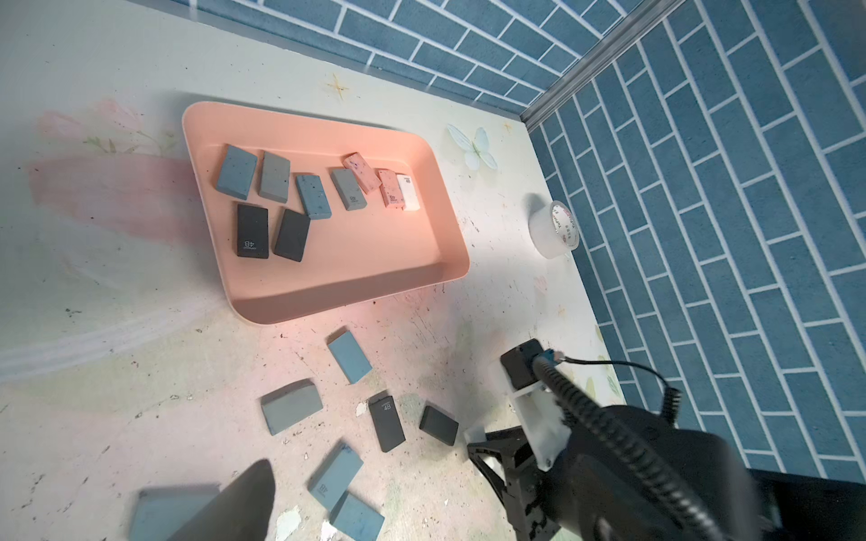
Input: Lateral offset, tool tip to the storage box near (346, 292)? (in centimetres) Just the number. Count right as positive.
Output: -8.2
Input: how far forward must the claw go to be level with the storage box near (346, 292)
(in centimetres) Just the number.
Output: 22.6
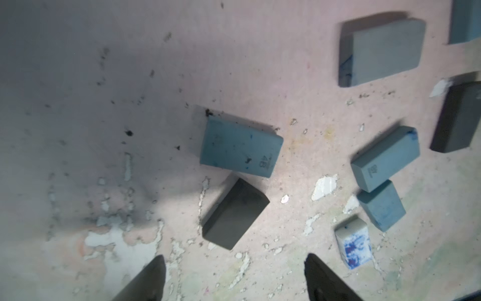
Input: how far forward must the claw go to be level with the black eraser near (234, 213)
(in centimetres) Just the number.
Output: 1.9
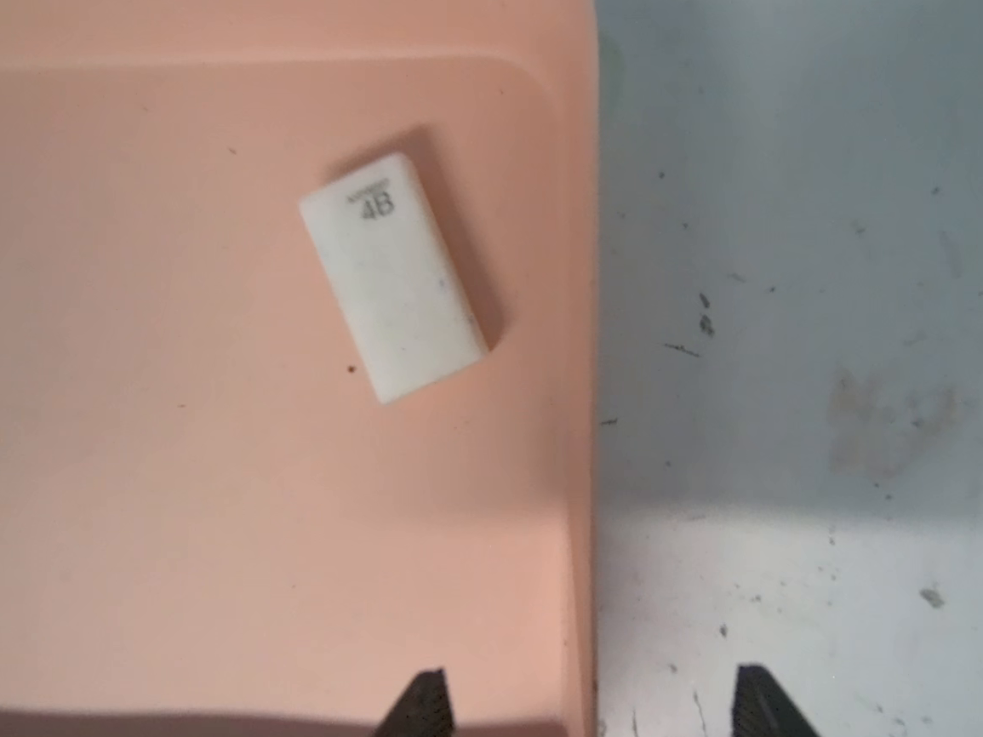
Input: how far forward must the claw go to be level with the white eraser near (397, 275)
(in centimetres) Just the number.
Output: 5.7
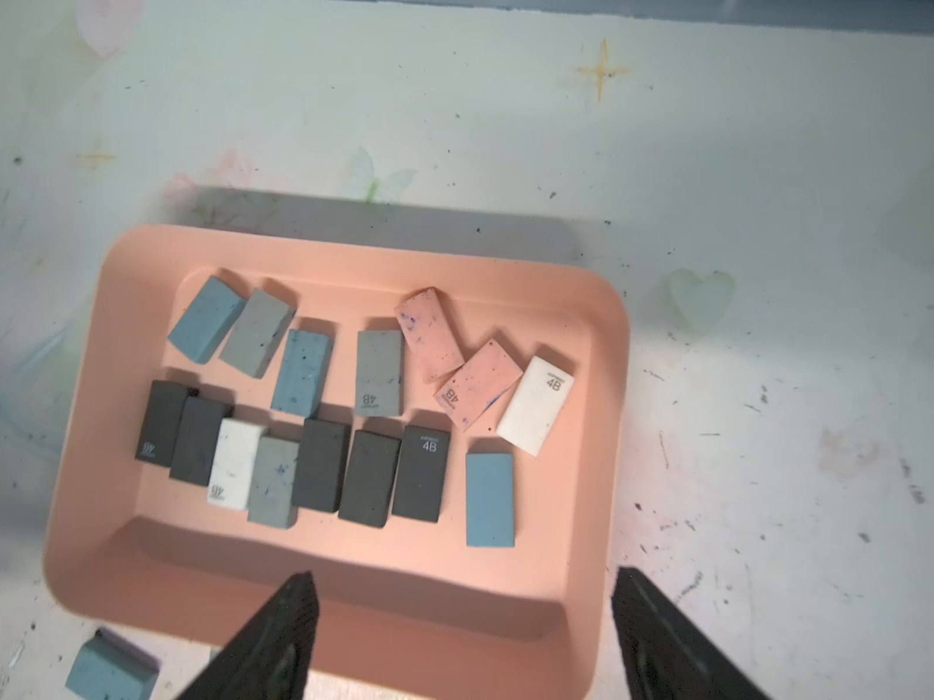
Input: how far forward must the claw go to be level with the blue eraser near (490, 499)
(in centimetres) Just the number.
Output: 9.2
